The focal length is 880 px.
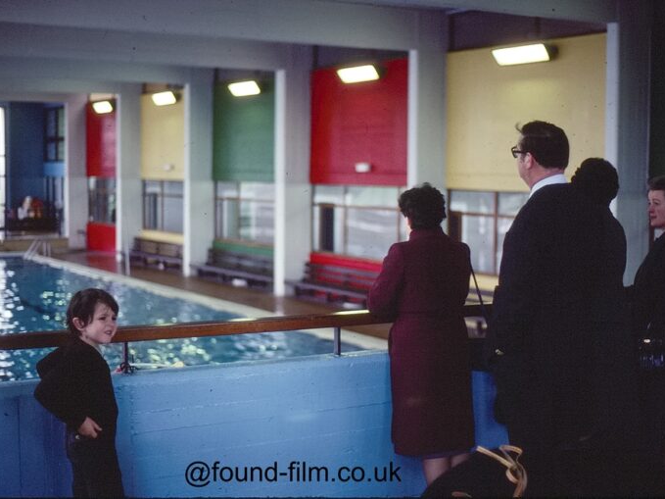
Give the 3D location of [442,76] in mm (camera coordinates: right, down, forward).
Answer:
(1527, -2400, 12255)

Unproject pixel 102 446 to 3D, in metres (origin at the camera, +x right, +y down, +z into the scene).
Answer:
(-0.76, 0.65, 2.91)

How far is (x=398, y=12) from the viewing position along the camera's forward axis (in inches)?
457

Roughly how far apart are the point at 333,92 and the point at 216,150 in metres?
4.13

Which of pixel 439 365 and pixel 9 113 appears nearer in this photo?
pixel 439 365

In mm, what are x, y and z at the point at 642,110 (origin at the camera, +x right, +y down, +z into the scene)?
(3299, -1478, 9372)

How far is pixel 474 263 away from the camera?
1250 centimetres

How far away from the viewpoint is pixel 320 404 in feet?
12.1

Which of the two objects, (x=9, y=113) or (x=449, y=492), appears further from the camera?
(x=9, y=113)

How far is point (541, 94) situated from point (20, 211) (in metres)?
19.8

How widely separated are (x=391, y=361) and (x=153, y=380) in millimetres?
922

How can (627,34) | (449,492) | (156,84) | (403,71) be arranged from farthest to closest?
(156,84) > (403,71) > (627,34) > (449,492)

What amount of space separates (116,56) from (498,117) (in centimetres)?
543

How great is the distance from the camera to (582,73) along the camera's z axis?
10.2 m

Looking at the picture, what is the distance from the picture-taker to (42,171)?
28.0 m

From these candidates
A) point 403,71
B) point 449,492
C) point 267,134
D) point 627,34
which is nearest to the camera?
point 449,492

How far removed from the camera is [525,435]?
2861 millimetres

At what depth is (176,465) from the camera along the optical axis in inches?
135

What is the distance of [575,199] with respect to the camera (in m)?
2.81

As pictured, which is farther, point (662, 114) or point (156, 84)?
point (156, 84)

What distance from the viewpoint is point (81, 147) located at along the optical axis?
2382 centimetres

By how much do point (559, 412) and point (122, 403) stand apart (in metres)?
1.59

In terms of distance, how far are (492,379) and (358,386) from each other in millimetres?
637
